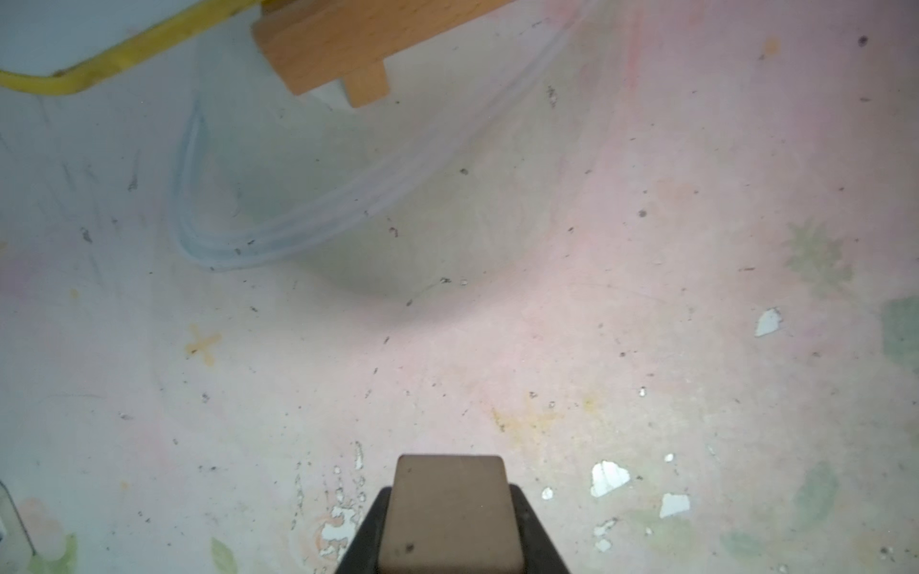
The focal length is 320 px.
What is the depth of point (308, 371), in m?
0.174
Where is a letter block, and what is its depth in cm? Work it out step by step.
Location: (450, 512)
Opposite edges: (387, 514), (514, 514)
Span in the image = 514 - 387 = 127 px
Real span ≈ 3.0 cm
Distance from the camera = focal length * real span / span in the image = 320 * 3.0 / 127 = 7.6 cm
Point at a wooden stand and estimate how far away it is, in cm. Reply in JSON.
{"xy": [347, 44], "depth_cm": 9.5}
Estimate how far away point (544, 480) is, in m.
0.168
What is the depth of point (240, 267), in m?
0.169
